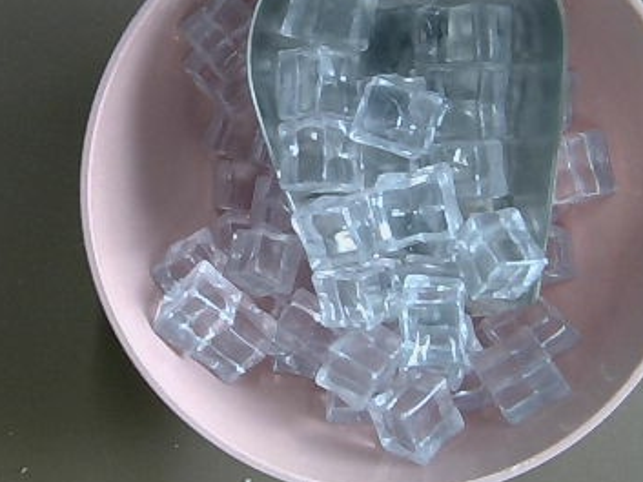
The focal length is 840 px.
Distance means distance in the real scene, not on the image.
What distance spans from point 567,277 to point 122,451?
20.0 centimetres

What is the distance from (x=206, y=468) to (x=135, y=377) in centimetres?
5.1

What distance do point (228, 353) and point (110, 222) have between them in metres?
0.066

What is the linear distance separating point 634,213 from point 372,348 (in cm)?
10.6

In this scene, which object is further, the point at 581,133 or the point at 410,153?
the point at 581,133

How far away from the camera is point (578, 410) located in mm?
290

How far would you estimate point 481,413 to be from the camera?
306 millimetres

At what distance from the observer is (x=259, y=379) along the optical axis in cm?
32.4

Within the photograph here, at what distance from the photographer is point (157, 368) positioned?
27.8cm

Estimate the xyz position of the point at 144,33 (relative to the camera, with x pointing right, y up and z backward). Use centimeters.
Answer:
(-5.8, 6.8, -27.0)

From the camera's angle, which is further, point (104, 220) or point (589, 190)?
point (589, 190)

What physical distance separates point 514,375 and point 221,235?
4.68 inches

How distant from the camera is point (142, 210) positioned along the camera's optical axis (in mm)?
310

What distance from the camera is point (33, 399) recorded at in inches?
14.31

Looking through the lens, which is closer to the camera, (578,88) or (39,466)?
(578,88)

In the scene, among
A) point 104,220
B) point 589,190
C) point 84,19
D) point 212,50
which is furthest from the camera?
point 84,19

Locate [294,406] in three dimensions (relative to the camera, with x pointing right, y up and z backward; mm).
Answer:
(-11, -63, -323)

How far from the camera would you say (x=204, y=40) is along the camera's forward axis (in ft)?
0.989

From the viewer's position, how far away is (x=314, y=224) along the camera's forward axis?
285 mm

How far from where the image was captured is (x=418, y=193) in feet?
0.918

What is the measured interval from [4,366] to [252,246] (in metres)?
0.136

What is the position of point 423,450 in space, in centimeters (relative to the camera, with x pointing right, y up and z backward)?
(3.4, -7.1, -29.6)

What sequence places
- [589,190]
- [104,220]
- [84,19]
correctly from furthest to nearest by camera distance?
[84,19]
[589,190]
[104,220]
